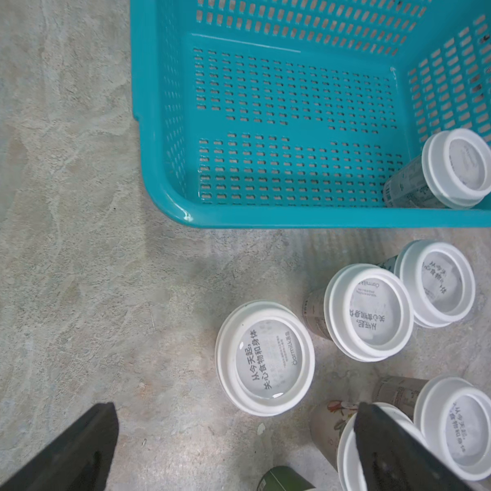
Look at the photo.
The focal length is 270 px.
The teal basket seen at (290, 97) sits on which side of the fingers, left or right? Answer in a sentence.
For alignment with the teal basket seen at (290, 97), the direction of travel is right.
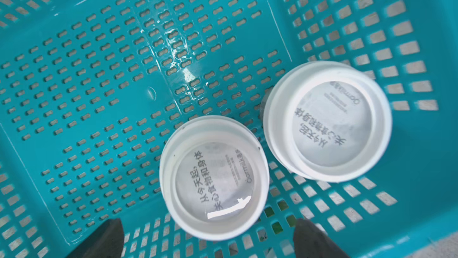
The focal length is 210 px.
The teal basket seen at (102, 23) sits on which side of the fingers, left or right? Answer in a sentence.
For alignment with the teal basket seen at (102, 23), the direction of travel is left.
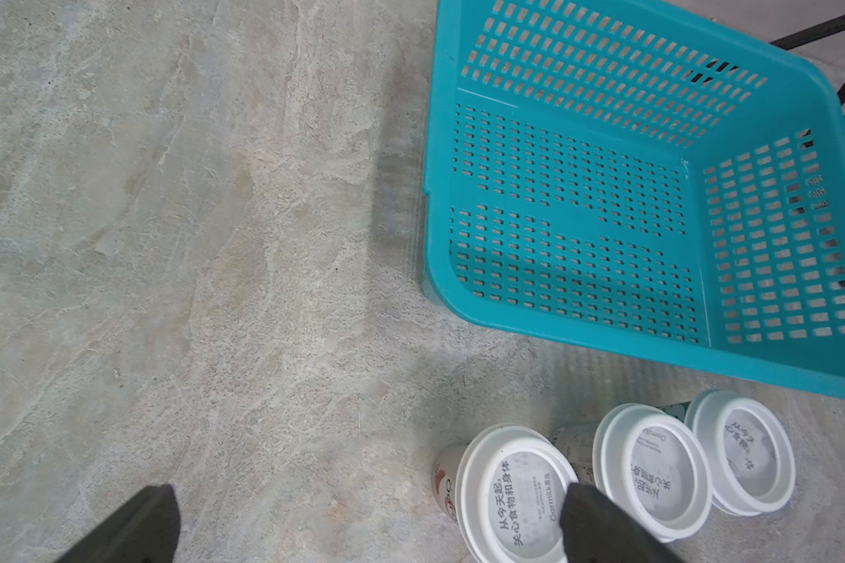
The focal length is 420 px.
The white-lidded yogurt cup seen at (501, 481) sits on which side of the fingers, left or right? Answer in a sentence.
For alignment with the white-lidded yogurt cup seen at (501, 481), the direction of travel is right.
